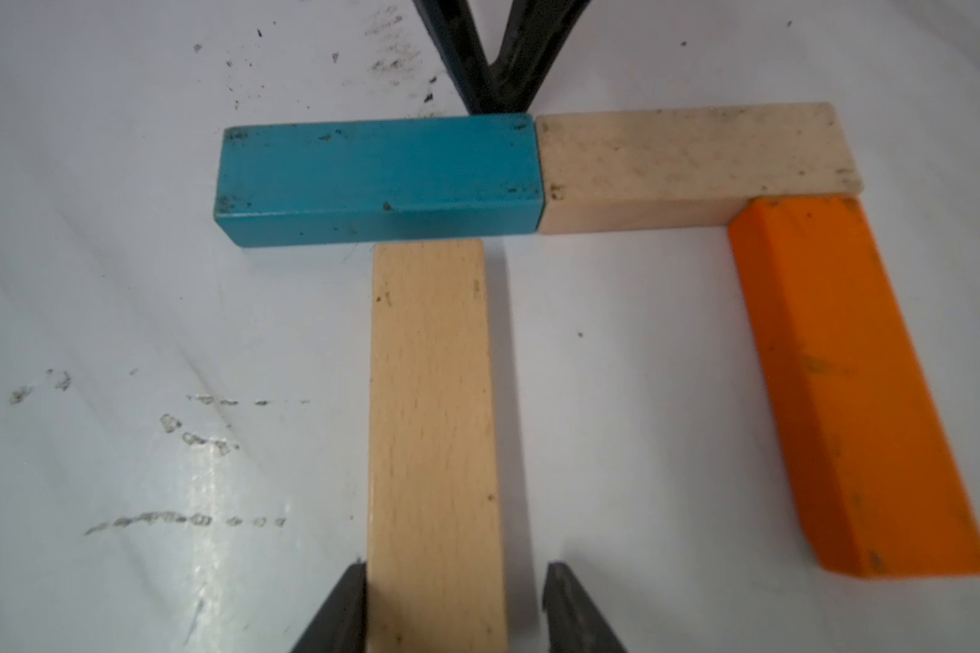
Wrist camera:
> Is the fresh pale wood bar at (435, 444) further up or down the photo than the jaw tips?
up
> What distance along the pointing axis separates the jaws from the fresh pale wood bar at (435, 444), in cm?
1.4 centimetres
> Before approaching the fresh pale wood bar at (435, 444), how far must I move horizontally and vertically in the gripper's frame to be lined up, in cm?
left 0.5 centimetres, then up 2.8 centimetres
